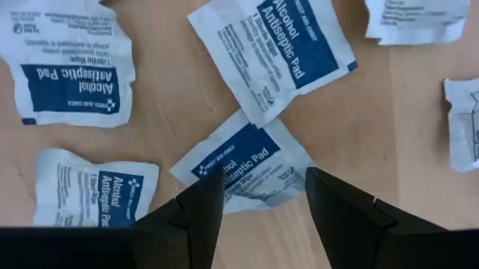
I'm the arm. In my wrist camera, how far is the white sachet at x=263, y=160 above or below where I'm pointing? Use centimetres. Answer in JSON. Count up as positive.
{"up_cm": 0.8}

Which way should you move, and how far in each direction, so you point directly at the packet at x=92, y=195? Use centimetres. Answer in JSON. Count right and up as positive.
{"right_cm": -7.7, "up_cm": -0.7}

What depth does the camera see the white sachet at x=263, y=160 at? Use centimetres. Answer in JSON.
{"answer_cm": 10.8}

